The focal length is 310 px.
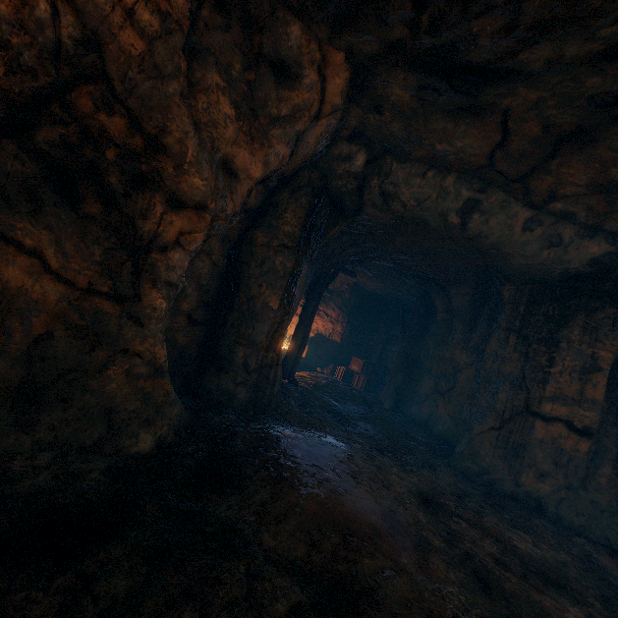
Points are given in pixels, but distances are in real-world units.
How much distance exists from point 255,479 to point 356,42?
185 inches

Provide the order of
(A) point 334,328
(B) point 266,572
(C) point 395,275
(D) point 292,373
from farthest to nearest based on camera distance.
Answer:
(A) point 334,328
(C) point 395,275
(D) point 292,373
(B) point 266,572

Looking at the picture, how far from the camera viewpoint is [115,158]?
3.20 m

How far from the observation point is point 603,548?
4752 mm

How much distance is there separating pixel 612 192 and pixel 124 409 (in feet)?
23.4

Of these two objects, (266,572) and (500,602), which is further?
(500,602)

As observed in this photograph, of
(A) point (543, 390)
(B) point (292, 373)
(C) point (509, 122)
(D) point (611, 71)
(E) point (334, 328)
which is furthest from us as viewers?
(E) point (334, 328)

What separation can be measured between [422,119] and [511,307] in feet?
16.0

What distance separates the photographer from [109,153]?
315cm

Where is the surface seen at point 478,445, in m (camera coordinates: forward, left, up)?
(6.44, -3.49, -2.81)

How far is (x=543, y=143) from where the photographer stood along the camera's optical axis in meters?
4.42

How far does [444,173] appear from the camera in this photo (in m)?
5.67

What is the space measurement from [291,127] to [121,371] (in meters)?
3.72

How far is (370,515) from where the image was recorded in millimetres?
3305

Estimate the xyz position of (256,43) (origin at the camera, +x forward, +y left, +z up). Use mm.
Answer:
(3469, 573, 2908)

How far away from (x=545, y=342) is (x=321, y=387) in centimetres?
676

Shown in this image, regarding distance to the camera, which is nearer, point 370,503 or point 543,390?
point 370,503

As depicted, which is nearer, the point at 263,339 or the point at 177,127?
the point at 177,127

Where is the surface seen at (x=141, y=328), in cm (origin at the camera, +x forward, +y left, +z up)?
(340, 181, -22)

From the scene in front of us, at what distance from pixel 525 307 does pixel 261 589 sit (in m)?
7.37

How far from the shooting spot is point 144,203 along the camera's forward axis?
3.44 meters

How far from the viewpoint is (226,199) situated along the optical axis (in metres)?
4.12

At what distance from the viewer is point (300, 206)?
5.81 meters
